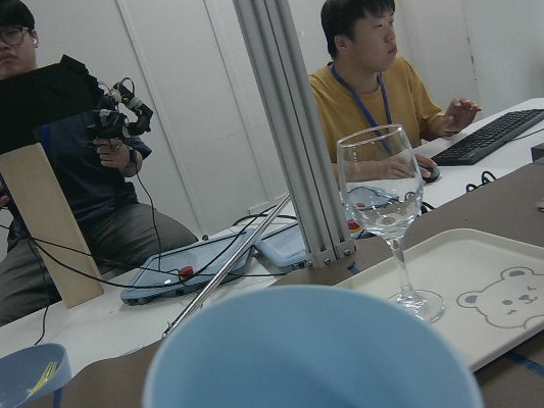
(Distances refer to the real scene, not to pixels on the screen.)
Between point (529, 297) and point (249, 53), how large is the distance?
16.77 inches

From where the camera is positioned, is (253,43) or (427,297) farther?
(253,43)

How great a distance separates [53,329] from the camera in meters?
1.14

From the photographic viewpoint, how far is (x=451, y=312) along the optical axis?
50.2 cm

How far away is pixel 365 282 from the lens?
2.008ft

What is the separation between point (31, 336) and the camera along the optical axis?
3.760 feet

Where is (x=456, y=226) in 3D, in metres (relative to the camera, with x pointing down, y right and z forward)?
(0.032, 0.260, 0.672)

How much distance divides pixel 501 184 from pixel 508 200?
66 mm

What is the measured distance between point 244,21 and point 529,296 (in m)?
0.45

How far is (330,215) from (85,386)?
397mm

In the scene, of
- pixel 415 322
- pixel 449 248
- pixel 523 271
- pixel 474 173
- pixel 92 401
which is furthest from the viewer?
pixel 474 173

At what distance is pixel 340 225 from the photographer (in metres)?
0.69

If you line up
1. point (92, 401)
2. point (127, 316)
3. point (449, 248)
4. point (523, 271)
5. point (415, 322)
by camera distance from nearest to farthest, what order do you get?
point (415, 322) → point (523, 271) → point (92, 401) → point (449, 248) → point (127, 316)

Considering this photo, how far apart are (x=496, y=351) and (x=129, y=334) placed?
73.6 centimetres

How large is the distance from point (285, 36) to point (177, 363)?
1.728 ft

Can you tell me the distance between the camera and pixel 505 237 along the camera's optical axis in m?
0.60

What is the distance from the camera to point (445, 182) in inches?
44.98

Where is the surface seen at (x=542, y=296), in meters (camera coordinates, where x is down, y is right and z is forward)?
(0.089, 0.261, 0.460)

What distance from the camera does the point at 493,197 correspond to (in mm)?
719

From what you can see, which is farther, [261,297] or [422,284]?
[422,284]

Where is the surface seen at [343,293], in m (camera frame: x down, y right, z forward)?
(0.031, 0.025, 0.167)

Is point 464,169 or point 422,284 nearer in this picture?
point 422,284

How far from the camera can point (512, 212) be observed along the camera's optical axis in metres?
0.66
